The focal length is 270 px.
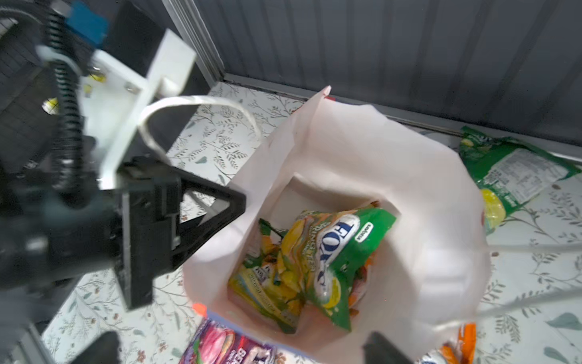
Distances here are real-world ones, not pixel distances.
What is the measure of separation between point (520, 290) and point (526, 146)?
0.18 metres

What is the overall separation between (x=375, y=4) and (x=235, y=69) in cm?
39.2

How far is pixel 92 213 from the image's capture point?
11.6 cm

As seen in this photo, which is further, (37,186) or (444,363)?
(444,363)

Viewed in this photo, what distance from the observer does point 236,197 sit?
19.4 centimetres

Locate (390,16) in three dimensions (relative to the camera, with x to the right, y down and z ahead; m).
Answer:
(0.139, -0.223, 0.434)

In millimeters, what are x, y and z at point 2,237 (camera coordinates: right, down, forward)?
(-118, 21, 90)

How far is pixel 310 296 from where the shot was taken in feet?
1.03

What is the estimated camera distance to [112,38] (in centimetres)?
12.6

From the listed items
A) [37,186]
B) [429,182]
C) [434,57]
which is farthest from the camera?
[434,57]

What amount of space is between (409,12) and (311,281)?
368 millimetres

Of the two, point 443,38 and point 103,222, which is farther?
point 443,38

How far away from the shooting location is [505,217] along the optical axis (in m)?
0.42

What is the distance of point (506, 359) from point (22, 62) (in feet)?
2.46

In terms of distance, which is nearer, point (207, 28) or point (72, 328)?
point (72, 328)

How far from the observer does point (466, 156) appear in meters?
0.44

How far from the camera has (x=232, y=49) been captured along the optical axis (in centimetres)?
65.2

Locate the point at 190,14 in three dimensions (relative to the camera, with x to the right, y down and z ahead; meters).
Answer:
(-0.230, -0.352, 0.591)

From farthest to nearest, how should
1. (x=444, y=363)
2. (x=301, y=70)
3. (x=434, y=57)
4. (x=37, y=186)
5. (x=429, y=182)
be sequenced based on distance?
(x=301, y=70), (x=434, y=57), (x=444, y=363), (x=429, y=182), (x=37, y=186)

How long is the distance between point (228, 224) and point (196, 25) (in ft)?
1.89

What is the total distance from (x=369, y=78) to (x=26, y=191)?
1.767 ft

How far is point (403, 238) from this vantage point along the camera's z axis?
0.28 meters

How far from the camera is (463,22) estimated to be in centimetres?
40.2
